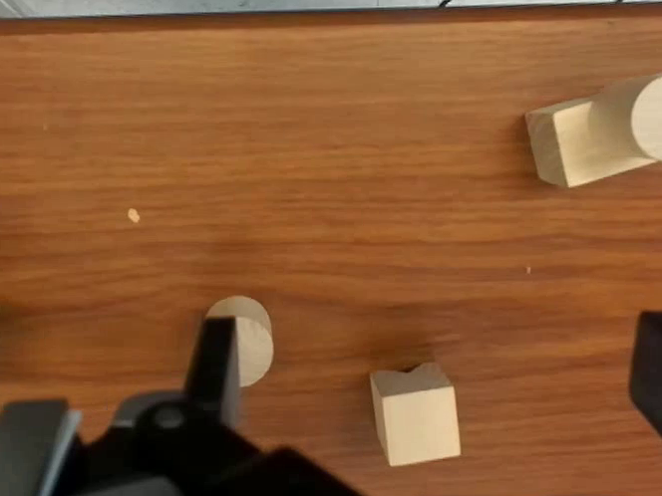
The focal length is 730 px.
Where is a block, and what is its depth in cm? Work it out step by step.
Location: (415, 396)
Endpoints: (409, 372), (423, 461)
Size in the image = sqrt((423 - 409)^2 + (461 - 372)^2) = 90 px
Real size ≈ 3.8 cm
Depth = focal length * real size / size in the image = 730 * 3.8 / 90 = 30.8 cm
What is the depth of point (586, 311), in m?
0.330
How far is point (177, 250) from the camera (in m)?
0.308
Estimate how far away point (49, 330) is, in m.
0.314
